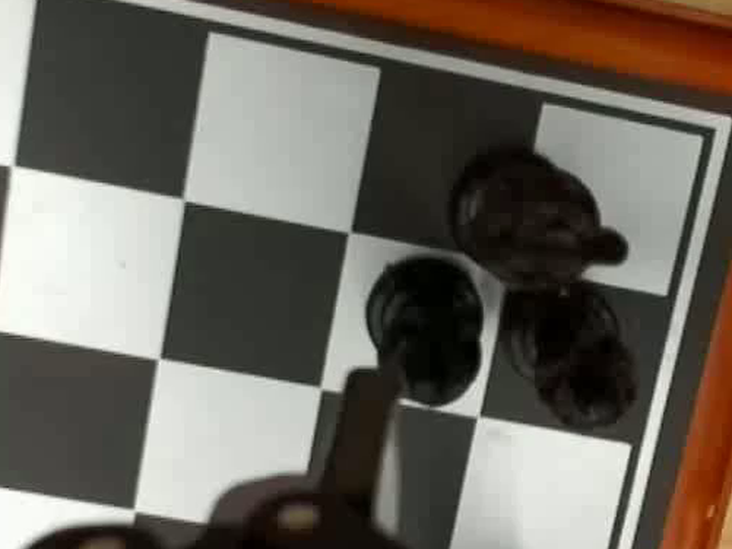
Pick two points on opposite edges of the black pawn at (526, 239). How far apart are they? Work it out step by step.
Actual size ≈ 2.6 cm
Opposite edges: (498, 278), (572, 176)
Apparent size = √((572 - 498)² + (278 - 176)²) = 126 px
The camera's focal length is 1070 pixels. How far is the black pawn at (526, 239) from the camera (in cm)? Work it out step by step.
Distance = focal length × actual size / apparent size = 1070 × 2.6 / 126 = 22.1 cm
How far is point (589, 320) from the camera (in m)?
0.23
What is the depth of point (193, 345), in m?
0.26
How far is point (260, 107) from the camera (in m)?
0.25
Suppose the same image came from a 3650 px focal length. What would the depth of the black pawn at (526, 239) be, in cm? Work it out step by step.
Distance = focal length × actual size / apparent size = 3650 × 2.6 / 126 = 75.3 cm
